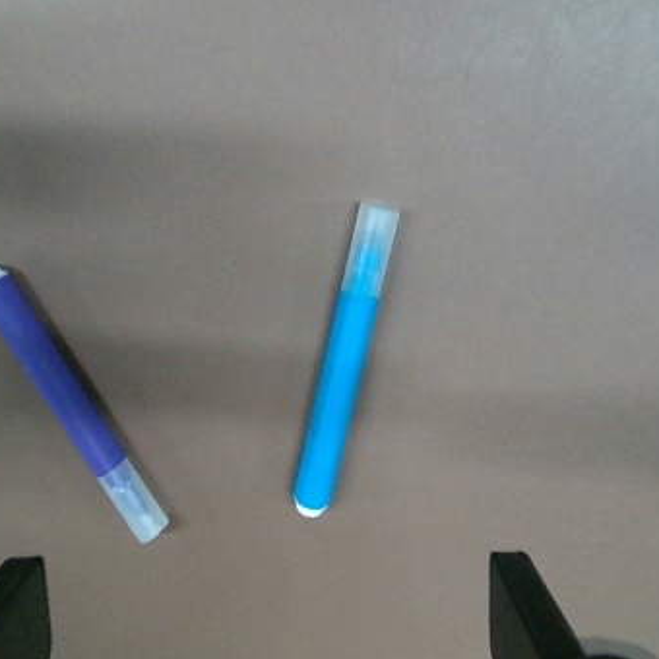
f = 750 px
Would a left-to-right scan of this photo reach the purple marker near x=68, y=402 before the blue marker near x=345, y=365?
=> Yes.
Which would survive longer if the image were gradually cropped from the right: the purple marker near x=68, y=402 or the blue marker near x=345, y=365?
=> The purple marker.
